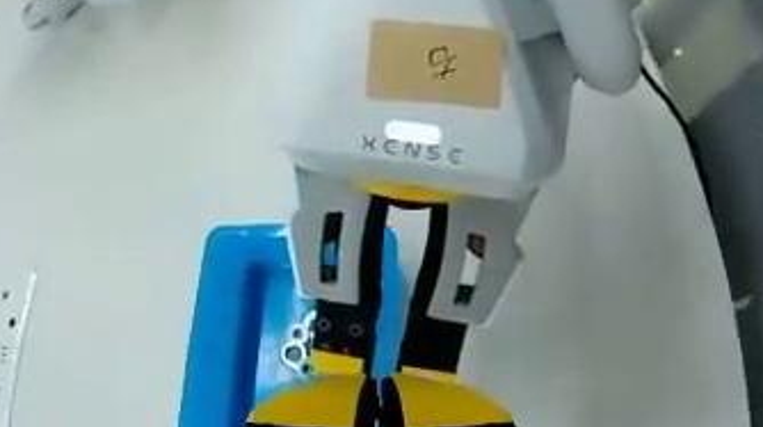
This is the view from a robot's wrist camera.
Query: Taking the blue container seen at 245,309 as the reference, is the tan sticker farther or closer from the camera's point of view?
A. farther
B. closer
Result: B
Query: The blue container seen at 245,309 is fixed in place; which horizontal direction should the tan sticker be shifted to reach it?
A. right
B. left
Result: B
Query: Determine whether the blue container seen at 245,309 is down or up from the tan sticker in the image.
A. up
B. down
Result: B
